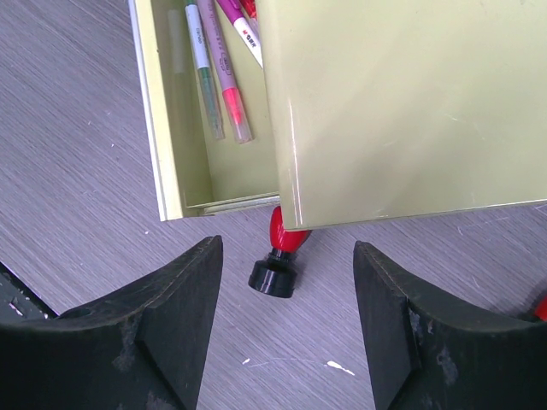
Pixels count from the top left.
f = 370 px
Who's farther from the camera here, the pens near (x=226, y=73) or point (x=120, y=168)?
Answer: The more distant is point (x=120, y=168).
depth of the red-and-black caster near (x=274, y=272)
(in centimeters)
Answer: 31.2cm, roughly.
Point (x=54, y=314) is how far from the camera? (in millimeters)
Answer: 389mm, roughly.
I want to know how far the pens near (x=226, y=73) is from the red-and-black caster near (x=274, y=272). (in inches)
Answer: Somewhere around 6.4in.
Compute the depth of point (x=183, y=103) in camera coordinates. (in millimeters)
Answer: 250mm.
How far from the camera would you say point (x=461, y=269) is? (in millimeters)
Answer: Depth: 322mm.
